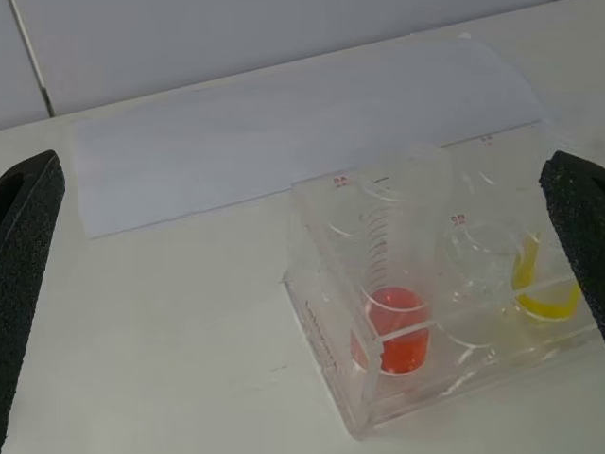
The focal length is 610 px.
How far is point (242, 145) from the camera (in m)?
0.391
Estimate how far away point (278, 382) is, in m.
0.287
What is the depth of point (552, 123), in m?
0.395
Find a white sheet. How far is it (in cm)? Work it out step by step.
Location: (210, 148)
Edges: (78, 182), (510, 66)
Size in pixels = √((510 - 78)² + (182 - 66)²) = 447 px
True size ≈ 30.7 cm
Depth = focal length × true size / size in pixels = 610 × 30.7 / 447 = 41.9 cm
